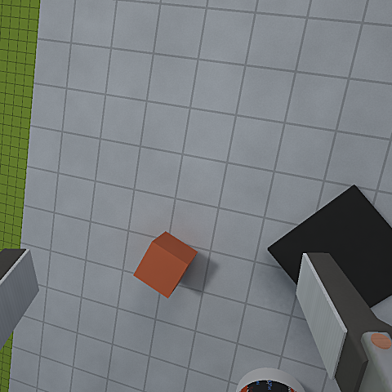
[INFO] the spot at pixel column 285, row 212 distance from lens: 24.4 cm.
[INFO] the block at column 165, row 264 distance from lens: 23.8 cm.
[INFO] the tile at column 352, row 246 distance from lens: 23.2 cm.
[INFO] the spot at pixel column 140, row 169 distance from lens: 26.6 cm.
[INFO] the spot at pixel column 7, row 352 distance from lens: 150.3 cm.
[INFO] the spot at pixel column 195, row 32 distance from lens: 24.2 cm.
